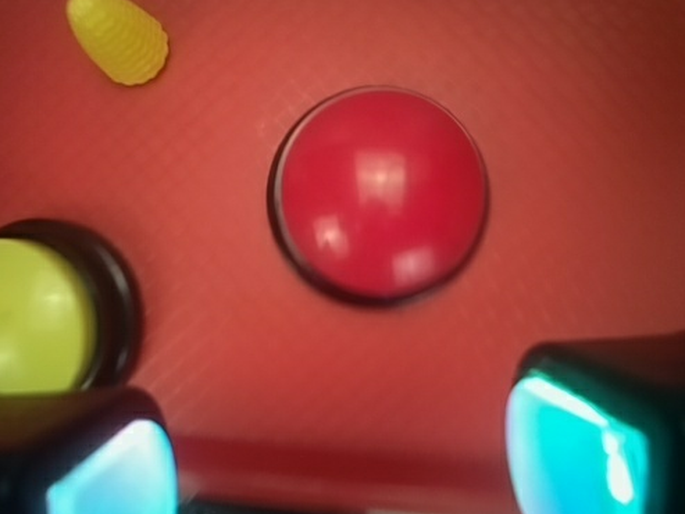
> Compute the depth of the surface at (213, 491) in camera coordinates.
Roughly 182 millimetres.
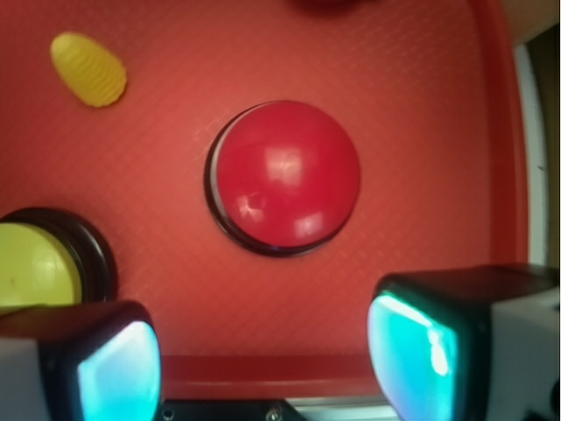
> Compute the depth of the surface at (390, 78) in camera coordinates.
Roughly 183 millimetres.
